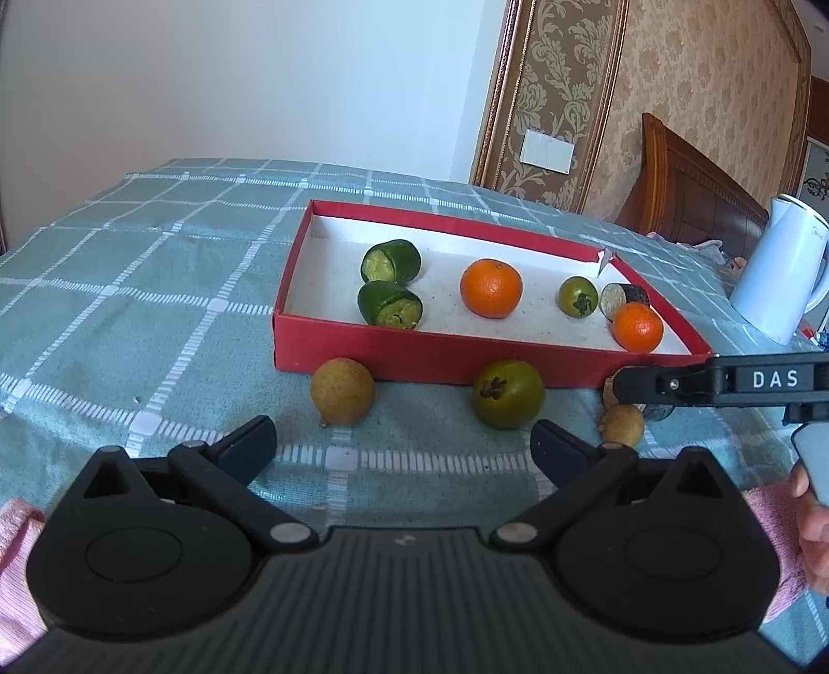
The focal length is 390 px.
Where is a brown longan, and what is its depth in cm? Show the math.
Pixel: (341, 391)
Edges: (342, 357), (342, 425)
Span in pixels = 425 - 357 = 68 px
Real span ≈ 2.9 cm
Depth = focal length × real span / span in pixels = 390 × 2.9 / 68 = 16.6 cm
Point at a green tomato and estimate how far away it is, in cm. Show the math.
Pixel: (508, 393)
Edges: (508, 360), (508, 429)
Span in pixels = 429 - 360 = 69 px
Real span ≈ 3.2 cm
Depth = focal length × real span / span in pixels = 390 × 3.2 / 69 = 18.1 cm
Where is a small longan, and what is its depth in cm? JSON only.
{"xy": [622, 424], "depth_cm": 17.0}
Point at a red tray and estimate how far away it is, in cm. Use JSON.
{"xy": [466, 357], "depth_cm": 18.3}
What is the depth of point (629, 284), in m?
0.296
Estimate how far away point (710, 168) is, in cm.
112.6
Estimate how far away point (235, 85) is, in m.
0.642
